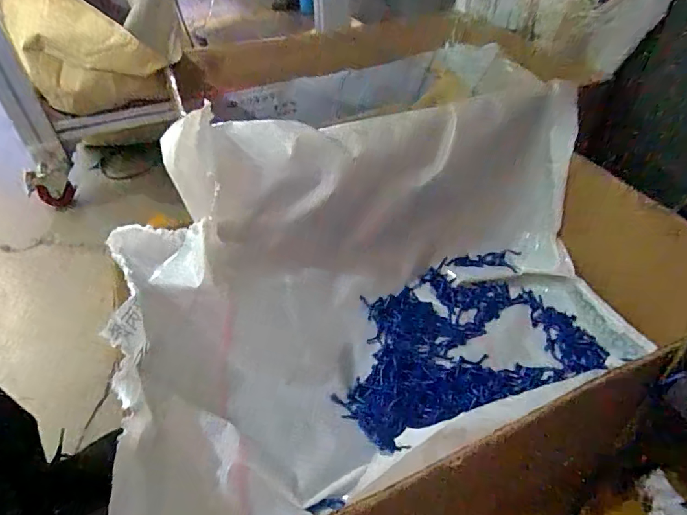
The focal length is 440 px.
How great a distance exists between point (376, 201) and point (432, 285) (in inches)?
7.00

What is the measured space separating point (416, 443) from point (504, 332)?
0.352 meters

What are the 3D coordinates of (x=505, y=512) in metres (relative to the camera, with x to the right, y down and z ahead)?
(0.183, 0.288, 0.474)

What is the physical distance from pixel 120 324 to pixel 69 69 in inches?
24.85

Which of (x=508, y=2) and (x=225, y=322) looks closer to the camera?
(x=225, y=322)

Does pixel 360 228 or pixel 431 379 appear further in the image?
pixel 360 228

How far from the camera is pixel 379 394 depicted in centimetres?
59.3

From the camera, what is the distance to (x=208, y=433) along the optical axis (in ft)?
1.329

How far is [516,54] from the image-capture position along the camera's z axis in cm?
93.1

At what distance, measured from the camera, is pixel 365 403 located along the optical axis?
58.0cm

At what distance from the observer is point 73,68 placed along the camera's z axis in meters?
0.804

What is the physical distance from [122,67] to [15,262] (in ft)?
1.488

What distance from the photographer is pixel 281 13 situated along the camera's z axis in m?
2.274

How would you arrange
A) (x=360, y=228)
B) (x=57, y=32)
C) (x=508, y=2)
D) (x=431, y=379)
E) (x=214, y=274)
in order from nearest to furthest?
(x=214, y=274) < (x=431, y=379) < (x=360, y=228) < (x=57, y=32) < (x=508, y=2)

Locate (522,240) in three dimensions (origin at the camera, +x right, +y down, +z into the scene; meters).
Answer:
(0.299, -0.024, 0.746)

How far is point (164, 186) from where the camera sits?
110.5cm

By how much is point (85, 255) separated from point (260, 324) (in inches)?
22.96

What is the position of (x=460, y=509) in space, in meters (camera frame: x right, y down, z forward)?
(0.132, 0.285, 0.473)

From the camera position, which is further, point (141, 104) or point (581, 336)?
point (141, 104)

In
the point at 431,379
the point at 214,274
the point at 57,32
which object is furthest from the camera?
the point at 57,32

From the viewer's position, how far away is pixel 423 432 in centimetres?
38.2

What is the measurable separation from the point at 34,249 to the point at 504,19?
1064 mm

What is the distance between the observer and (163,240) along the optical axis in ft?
1.781
